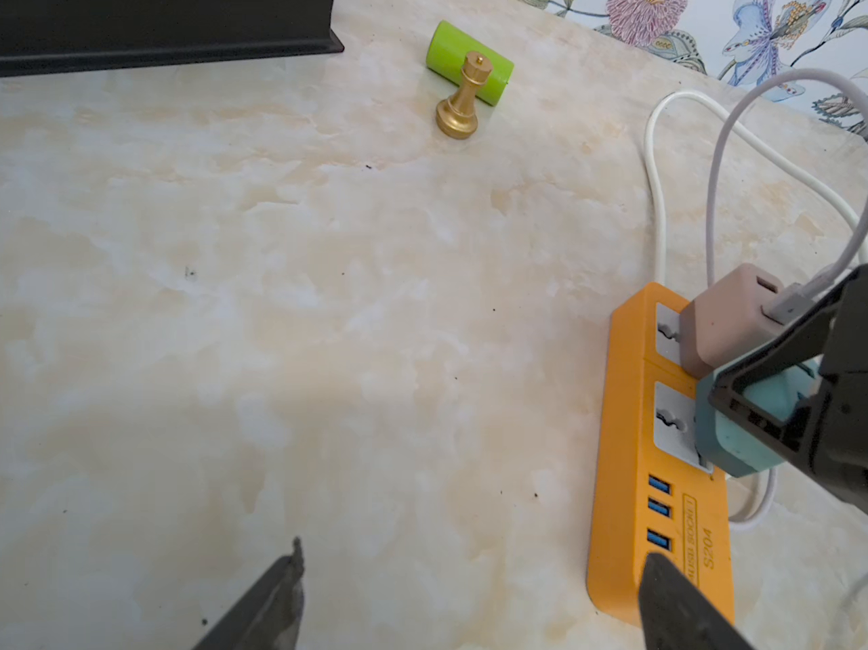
Side offset from my fingertips to the teal USB adapter near (737, 441)?
Answer:
0.109 m to the right
Left of the end effector or right of it, where's the orange power strip near (626, 490)?
Answer:
right
Relative to my fingertips, how far to the side is the green cylinder near (451, 48)?
Answer:
0.015 m to the left
How far must the jaws travel forward to reach the level of the green cylinder near (451, 48)?
Answer:
approx. 0.291 m
Given the gripper's current pointing direction, how far ahead of the fingertips is the orange power strip near (626, 490)?
Answer:
approx. 0.080 m
In the wrist cam, what up/down offset separates the end effector's pointing axis from the green cylinder near (451, 48)?
Answer:
0.105 m up
What's the forward offset of the teal USB adapter near (737, 441) from the fingertips along the tool axis?
Answer:
approx. 0.085 m
